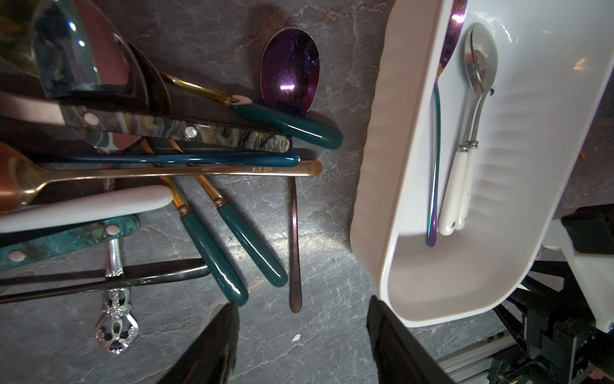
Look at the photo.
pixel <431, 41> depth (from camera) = 10.5cm
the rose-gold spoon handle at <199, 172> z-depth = 13.5cm
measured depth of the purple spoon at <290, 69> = 12.7cm
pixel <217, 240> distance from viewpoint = 16.3cm
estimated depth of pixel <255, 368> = 20.7cm
